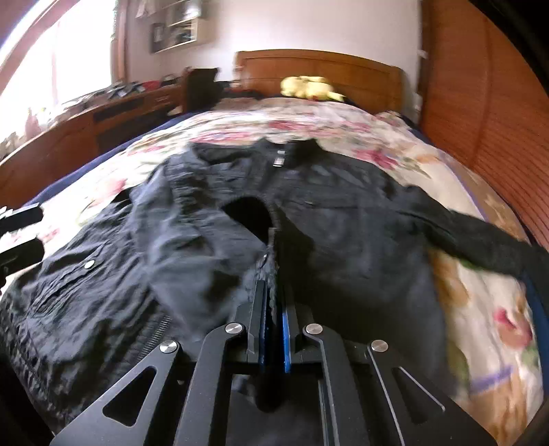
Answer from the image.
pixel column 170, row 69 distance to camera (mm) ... 1499
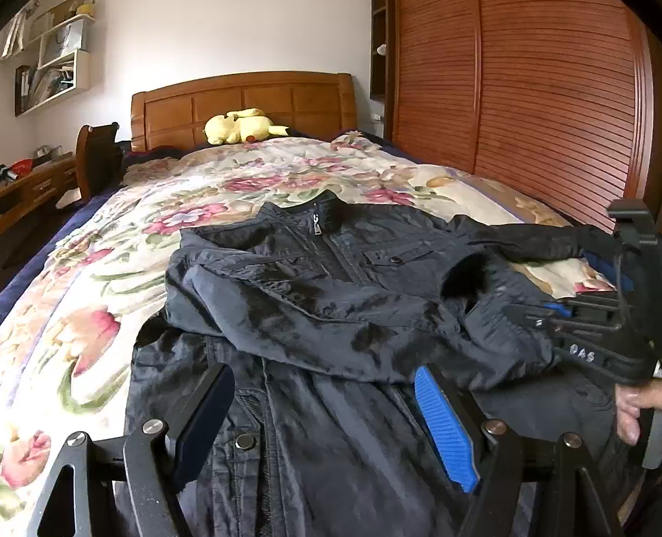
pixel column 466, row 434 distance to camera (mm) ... 67
